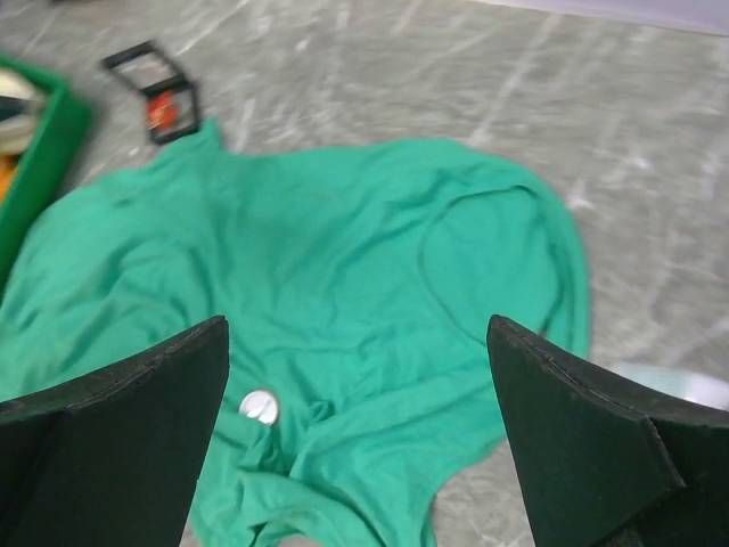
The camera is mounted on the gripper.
To grasp the small white round disc at <259, 405>, the jaws have to slide left.
Seen from the camera, the small white round disc at <259, 405> lies at a depth of 18.7 in.
